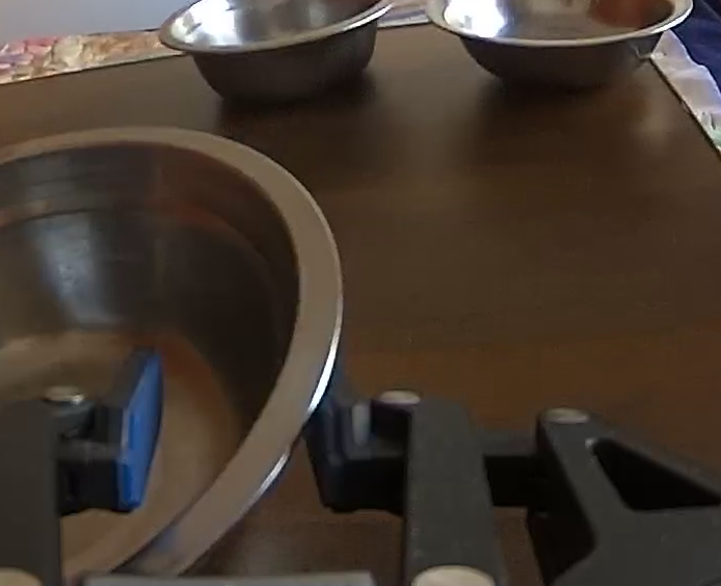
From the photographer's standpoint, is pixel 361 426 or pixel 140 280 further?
pixel 140 280

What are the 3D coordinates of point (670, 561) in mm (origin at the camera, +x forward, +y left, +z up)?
(64, -29, -25)

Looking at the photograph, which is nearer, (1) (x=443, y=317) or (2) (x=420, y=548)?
(2) (x=420, y=548)

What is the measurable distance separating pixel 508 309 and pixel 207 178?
102 millimetres

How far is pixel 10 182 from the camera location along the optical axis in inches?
6.54

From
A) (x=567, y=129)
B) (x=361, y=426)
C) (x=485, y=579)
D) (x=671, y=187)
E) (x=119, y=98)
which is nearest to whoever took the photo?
(x=485, y=579)

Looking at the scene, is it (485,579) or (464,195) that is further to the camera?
(464,195)

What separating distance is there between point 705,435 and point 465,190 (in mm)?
134

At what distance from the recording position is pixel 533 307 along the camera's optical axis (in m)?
0.217

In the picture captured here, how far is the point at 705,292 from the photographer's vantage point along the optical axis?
21.1 centimetres

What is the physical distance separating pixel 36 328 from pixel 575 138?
8.47 inches

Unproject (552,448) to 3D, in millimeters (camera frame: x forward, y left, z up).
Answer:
(83, -22, -18)

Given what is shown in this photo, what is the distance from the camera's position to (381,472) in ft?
0.300

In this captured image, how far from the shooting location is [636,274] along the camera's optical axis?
0.729 feet

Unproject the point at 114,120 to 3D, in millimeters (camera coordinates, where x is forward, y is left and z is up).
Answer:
(367, 125, 87)

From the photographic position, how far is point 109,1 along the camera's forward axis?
201.0 cm

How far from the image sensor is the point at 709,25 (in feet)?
3.394

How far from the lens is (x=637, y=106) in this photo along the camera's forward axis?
0.306 metres

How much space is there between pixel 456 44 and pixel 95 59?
3.642 feet

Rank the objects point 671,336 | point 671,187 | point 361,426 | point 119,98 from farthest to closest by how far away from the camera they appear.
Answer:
point 119,98 > point 671,187 > point 671,336 > point 361,426

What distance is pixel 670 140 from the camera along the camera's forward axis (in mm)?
281

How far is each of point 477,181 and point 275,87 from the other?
12.1 cm
